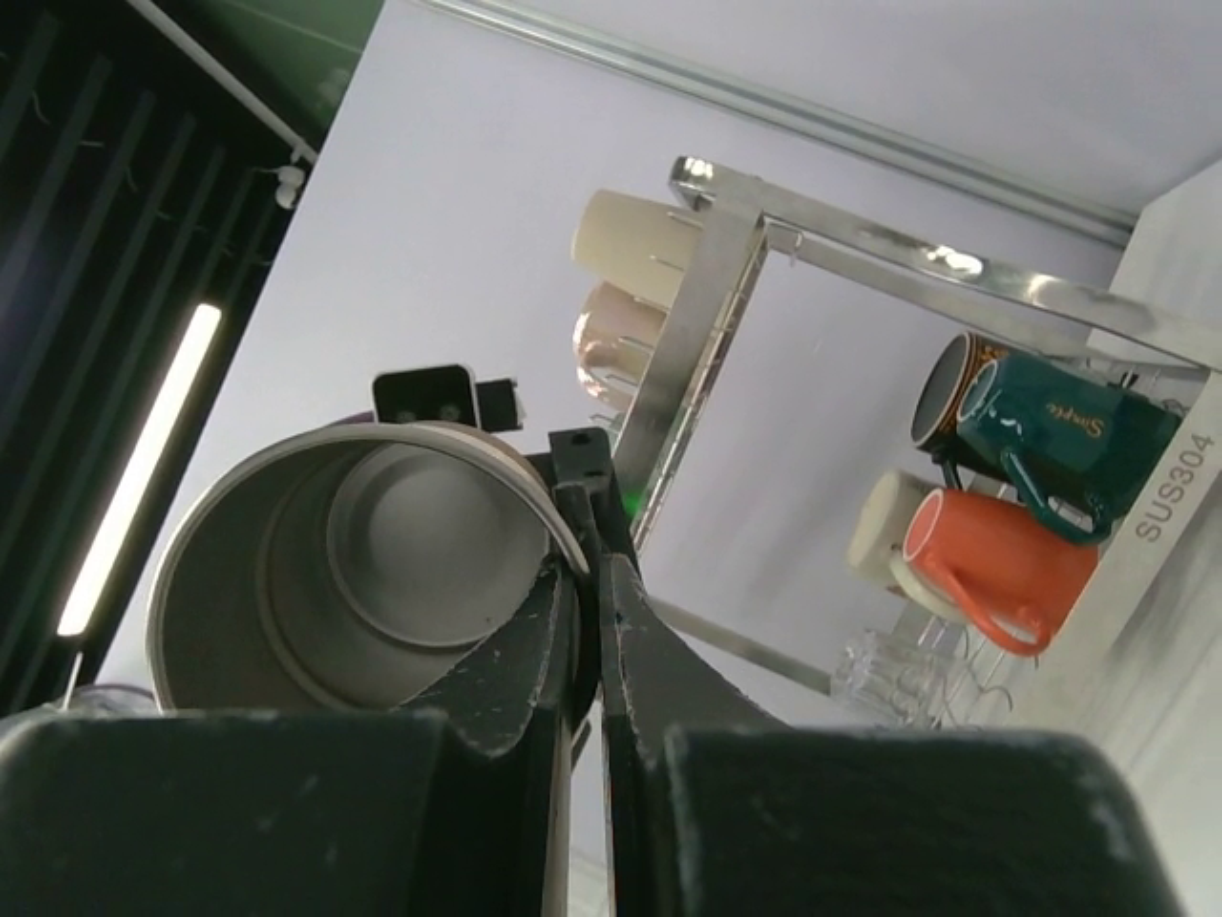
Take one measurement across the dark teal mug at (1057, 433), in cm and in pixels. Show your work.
Real size ~ 8.7 cm
Opposite edges: (1020, 496), (1090, 378)
Size in pixels = sqrt((1090 - 1020)**2 + (496 - 378)**2) = 137 px
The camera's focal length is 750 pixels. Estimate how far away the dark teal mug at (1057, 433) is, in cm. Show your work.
Distance from the camera = focal length * real size / size in pixels = 750 * 8.7 / 137 = 47.6 cm
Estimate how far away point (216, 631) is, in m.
0.147
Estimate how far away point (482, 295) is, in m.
0.906
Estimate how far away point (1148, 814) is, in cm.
42.0
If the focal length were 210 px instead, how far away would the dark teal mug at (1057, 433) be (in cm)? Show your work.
Distance from the camera = focal length * real size / size in pixels = 210 * 8.7 / 137 = 13.3 cm
